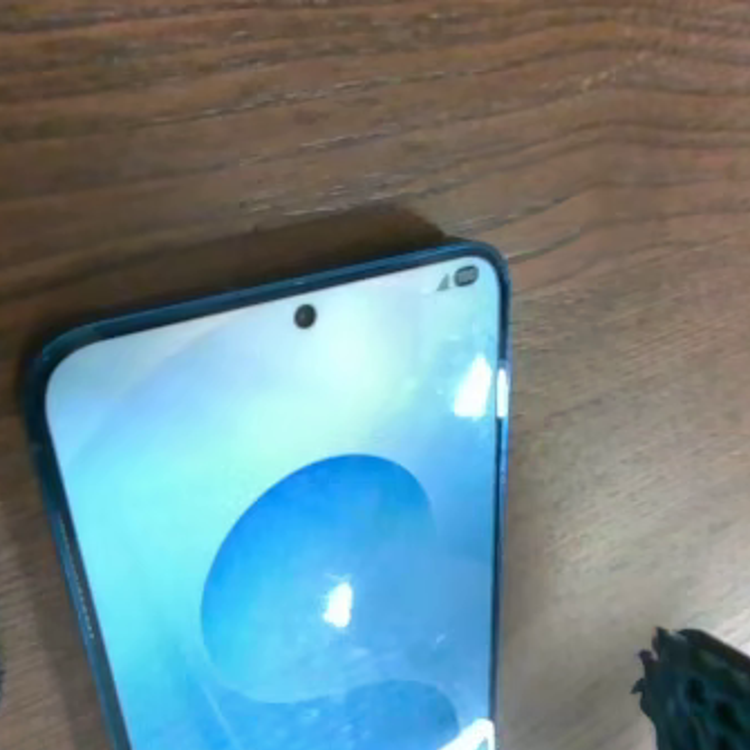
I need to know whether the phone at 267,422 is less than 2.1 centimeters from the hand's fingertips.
No.
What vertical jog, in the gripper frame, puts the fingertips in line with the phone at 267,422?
Up 2.4 centimeters.
